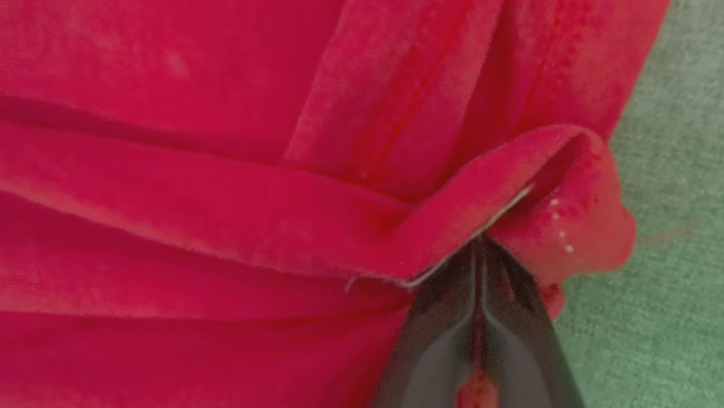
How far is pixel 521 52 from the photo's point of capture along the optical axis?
6.1 cm

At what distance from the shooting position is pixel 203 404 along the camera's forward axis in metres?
0.089

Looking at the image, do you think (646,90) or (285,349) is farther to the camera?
(285,349)

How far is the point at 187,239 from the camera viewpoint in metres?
0.079

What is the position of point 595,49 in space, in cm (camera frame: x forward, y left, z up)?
(5.8, -2.9, 1.9)

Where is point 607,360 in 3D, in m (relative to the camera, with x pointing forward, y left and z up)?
(0.080, -0.040, -0.026)

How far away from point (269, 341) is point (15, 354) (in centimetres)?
4.3

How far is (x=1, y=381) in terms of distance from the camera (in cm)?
9.7

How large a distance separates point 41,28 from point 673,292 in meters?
0.102

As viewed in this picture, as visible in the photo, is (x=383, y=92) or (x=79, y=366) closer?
(x=383, y=92)

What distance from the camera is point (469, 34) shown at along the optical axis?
6.2 cm

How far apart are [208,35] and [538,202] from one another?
5.2 centimetres

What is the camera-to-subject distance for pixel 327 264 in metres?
0.074

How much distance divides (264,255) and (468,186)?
0.030 meters

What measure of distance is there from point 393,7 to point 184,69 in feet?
0.105

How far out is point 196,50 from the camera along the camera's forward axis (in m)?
0.075

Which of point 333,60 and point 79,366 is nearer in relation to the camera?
point 333,60

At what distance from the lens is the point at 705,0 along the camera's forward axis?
59 millimetres

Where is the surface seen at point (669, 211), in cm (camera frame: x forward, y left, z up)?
(6.9, -4.5, -0.2)

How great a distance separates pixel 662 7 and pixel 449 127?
0.032 m

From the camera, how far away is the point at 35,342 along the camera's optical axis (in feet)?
0.319
